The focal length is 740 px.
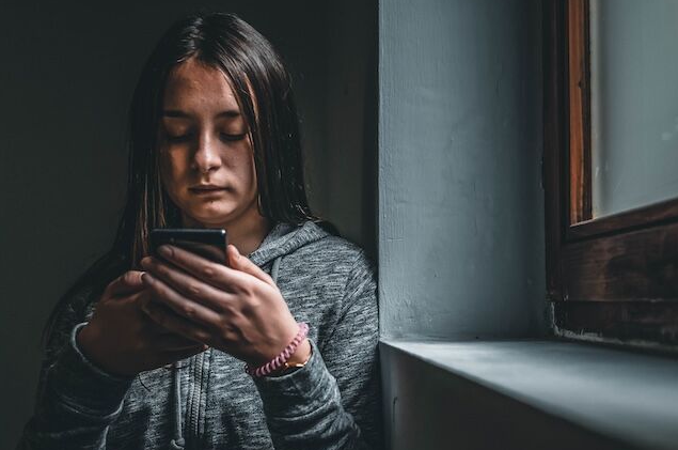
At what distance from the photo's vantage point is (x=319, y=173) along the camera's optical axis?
6.79ft

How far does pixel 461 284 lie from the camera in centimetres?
84

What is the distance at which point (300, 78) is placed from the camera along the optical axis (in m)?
2.12

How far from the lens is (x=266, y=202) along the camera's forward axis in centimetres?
102

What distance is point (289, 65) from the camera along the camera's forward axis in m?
2.11

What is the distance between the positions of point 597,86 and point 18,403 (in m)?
1.91

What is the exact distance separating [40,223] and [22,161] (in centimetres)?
19

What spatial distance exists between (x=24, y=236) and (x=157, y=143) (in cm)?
129

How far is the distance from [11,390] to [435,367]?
187 cm

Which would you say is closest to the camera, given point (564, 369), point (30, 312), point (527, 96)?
point (564, 369)

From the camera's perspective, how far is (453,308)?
836 millimetres

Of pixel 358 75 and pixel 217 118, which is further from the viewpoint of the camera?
pixel 358 75

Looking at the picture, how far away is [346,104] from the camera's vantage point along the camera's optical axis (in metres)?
1.44

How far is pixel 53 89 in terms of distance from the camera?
2158 mm

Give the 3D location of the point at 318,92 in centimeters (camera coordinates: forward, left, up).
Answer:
(212, 6, 38)

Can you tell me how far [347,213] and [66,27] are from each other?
1234 millimetres

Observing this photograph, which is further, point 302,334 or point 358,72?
point 358,72

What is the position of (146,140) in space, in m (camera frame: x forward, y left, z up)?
(1.02, 0.26, 0.12)

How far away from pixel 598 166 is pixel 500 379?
0.34 m

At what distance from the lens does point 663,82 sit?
54 centimetres

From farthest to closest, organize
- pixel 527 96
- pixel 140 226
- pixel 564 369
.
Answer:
pixel 140 226 → pixel 527 96 → pixel 564 369

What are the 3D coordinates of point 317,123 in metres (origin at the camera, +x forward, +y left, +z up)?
(2.11, 0.06, 0.29)

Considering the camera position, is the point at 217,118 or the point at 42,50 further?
the point at 42,50
